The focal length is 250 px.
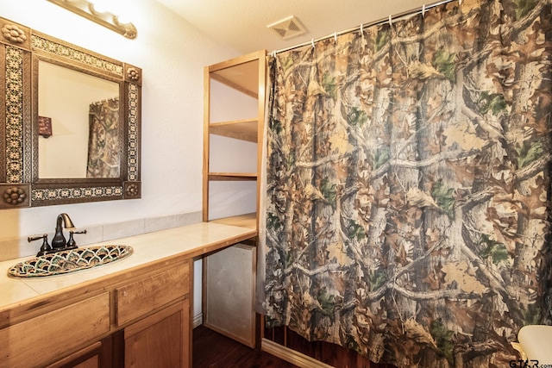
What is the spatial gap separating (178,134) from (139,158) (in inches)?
15.4

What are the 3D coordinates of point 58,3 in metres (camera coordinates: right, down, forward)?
(-1.07, -0.89, 1.23)

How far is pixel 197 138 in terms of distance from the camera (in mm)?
2006

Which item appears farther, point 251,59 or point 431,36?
point 251,59

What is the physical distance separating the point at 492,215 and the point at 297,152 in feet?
3.40

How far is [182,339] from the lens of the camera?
1.27 metres

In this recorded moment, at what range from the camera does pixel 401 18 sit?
1312 mm

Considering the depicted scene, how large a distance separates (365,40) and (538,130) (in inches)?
35.6

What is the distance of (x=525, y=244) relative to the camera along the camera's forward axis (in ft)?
3.54

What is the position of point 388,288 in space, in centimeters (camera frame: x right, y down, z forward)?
(61, 57, 136)

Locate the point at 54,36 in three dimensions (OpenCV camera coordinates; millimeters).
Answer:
(-1090, -727, 1227)

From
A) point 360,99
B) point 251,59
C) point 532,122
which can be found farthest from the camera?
point 251,59

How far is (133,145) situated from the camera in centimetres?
152

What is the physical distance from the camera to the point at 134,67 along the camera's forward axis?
4.95 ft

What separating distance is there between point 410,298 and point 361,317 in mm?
282

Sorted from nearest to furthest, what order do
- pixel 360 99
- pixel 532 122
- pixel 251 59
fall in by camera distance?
pixel 532 122 → pixel 360 99 → pixel 251 59

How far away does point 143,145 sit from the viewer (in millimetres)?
1619

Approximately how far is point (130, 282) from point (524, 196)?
1.72 meters

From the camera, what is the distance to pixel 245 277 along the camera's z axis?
1.81 m

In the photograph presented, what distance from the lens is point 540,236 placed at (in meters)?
1.05

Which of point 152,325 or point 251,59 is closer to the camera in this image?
point 152,325

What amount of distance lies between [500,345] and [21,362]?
72.7 inches

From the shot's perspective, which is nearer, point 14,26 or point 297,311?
point 14,26
